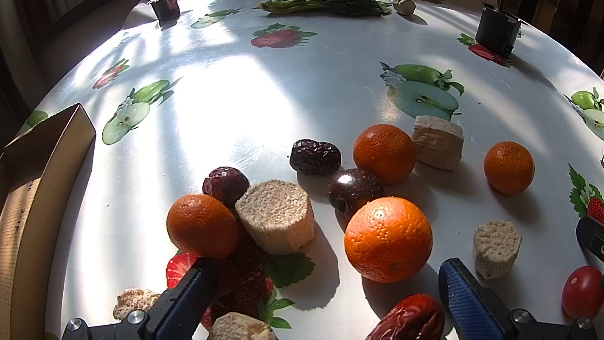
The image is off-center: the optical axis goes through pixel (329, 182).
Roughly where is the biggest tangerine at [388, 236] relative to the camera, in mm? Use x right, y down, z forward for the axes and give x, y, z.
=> (21, 18, 89)
